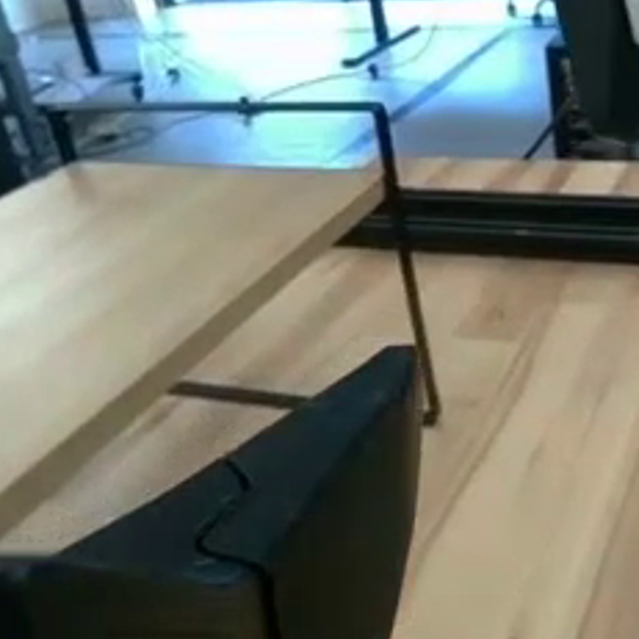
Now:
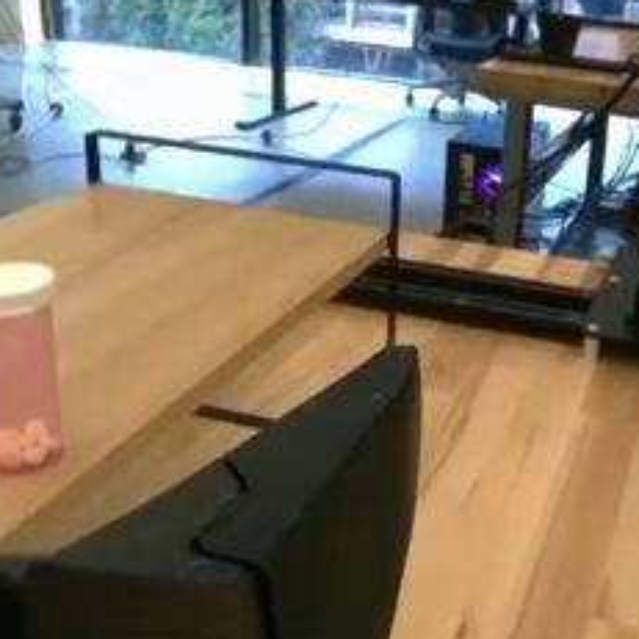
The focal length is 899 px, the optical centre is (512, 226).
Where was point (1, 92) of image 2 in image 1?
[121, 66]
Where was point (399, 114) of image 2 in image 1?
[503, 26]
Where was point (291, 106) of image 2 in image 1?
[394, 35]
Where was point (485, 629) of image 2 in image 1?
out of view
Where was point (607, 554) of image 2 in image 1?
out of view
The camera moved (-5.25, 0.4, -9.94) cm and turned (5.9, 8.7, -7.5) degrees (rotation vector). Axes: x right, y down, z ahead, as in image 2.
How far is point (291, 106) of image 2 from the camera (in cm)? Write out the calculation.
Match in image 1: (394, 35)
Lens distortion: small
Corrected for the turn = (394, 35) rotated by (-5.9, -8.7, 7.5) degrees = (275, 103)
Shift in x = 275 - 291 = -16 px
Pixels from centre = 275 - 512 = -237 px
Depth = (focal length * move right - pixels from centre * move ahead) / shift = (899 * (-5.25) - (-237) * (-9.94)) / (-16) = (-4719.75 - 2355.78) / (-16) = -7075.53 / (-16) = 442.2 cm
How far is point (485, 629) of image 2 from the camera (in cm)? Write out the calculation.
Match in image 1: out of view, so can't triangulate
Depth by eye: about 42.9 cm
